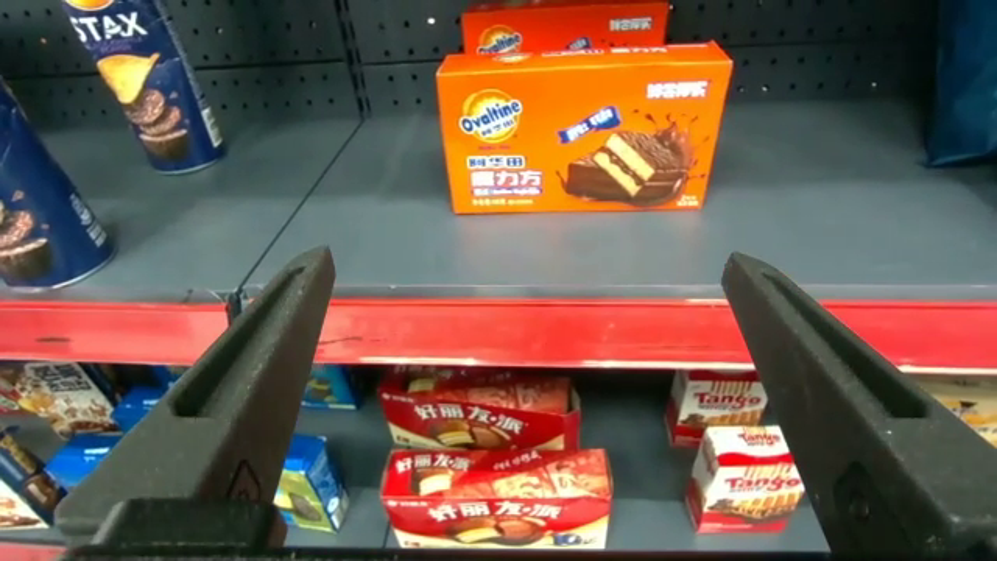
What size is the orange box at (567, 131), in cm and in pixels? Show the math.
Physical span ≈ 17.6 cm
Endpoints: (443, 138), (719, 124)
Apparent span = √((719 − 443)² + (138 − 124)²) = 276 px
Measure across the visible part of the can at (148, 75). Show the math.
Physical span ≈ 6.6 cm
Endpoints: (114, 93), (186, 57)
Apparent span = √((186 − 114)² + (93 − 57)²) = 80 px
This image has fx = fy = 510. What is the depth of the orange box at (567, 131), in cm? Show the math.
Depth = focal length × physical span ÷ apparent span = 510 × 17.6 ÷ 276 = 32.5 cm
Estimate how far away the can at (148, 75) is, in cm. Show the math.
Depth = focal length × physical span ÷ apparent span = 510 × 6.6 ÷ 80 = 42.1 cm
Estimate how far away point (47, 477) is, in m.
0.633
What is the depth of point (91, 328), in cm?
33.7
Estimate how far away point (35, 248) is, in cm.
32.9
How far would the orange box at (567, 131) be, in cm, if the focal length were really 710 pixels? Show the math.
Depth = focal length × physical span ÷ apparent span = 710 × 17.6 ÷ 276 = 45.3 cm
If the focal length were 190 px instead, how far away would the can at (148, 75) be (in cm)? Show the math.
Depth = focal length × physical span ÷ apparent span = 190 × 6.6 ÷ 80 = 15.7 cm
